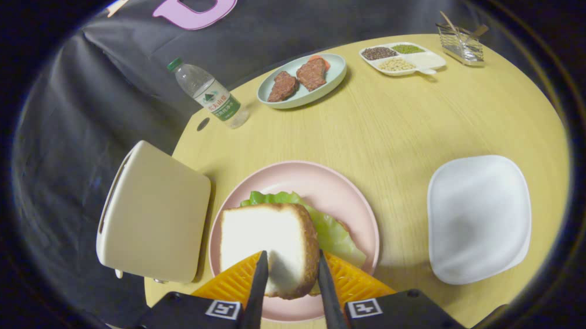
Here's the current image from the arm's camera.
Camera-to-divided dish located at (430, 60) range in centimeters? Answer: Around 24.5 centimeters
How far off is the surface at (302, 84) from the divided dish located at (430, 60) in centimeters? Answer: Around 28.5 centimeters
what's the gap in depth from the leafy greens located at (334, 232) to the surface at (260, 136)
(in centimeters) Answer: Around 19.4 centimeters
